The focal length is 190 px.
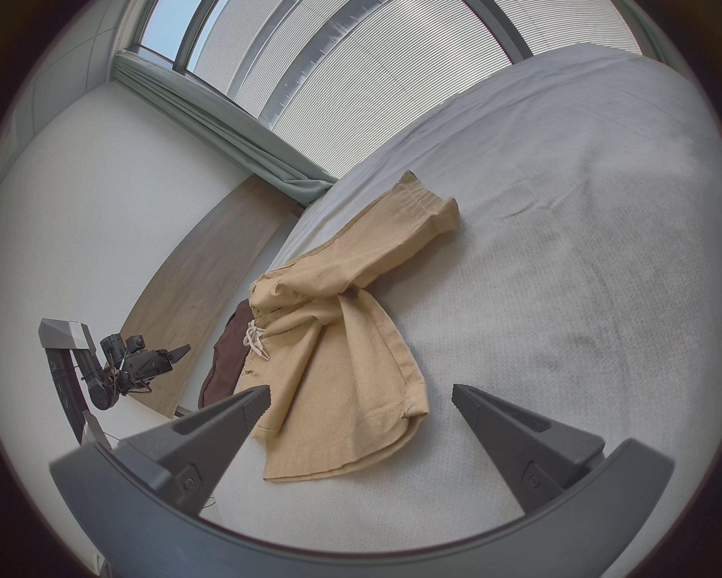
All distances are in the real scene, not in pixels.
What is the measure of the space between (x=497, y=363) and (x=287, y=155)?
53.85 inches

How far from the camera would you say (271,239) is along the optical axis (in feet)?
3.729

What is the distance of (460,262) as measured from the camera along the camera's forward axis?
14.1 cm

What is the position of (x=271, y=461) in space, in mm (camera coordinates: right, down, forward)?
(-101, 197, 168)

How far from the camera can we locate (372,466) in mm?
100

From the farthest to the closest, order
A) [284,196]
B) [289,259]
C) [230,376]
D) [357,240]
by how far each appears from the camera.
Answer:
[284,196]
[289,259]
[230,376]
[357,240]

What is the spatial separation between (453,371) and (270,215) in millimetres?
1353

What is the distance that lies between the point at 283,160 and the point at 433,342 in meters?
1.346

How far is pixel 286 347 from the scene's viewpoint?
0.294m

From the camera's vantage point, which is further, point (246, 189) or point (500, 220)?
point (246, 189)

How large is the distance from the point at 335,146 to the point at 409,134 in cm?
63.8

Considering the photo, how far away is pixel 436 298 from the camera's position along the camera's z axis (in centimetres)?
14.1

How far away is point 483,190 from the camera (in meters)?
0.161

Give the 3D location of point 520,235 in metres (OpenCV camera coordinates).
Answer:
(0.113, -0.038, 0.110)

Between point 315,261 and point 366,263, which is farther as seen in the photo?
point 315,261

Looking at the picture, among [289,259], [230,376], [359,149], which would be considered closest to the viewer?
[230,376]

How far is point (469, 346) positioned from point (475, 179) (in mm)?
186

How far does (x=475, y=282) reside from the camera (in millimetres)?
122

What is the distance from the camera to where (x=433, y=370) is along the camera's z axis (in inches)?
4.46

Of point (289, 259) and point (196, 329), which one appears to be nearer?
point (289, 259)

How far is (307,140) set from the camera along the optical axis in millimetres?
1001

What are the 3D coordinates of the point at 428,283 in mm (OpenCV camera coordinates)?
(57, -5, 155)

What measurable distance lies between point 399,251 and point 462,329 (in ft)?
0.250
